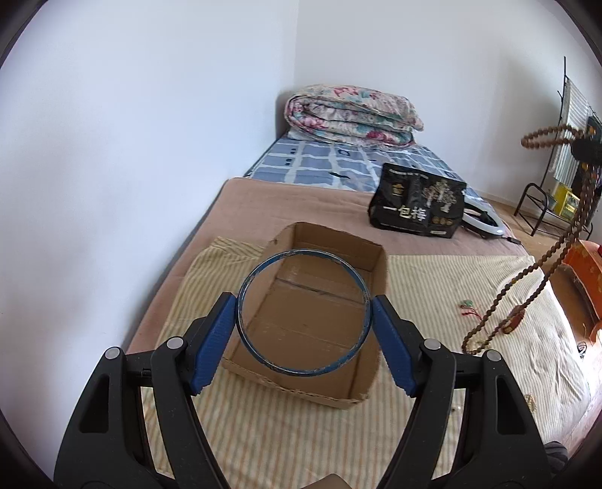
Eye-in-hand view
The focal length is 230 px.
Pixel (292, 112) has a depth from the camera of 1.111 meters.
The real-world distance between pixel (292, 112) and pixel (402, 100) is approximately 0.617 meters.
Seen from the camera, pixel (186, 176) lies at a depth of 0.435 meters.
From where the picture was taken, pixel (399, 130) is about 1.122 meters away.
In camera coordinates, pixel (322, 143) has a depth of 1.200 meters.
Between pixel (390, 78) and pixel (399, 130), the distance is 0.580 meters.
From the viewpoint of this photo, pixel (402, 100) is 1.030 meters away.
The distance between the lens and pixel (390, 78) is 1.293 meters.
